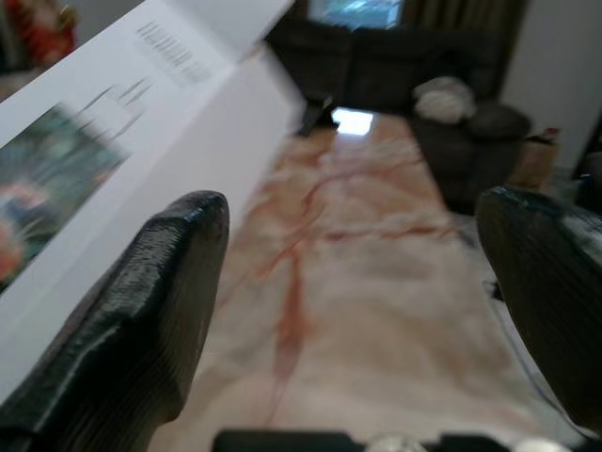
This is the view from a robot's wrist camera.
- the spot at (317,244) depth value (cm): 34.7
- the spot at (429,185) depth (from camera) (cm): 49.8
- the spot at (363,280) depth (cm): 30.6
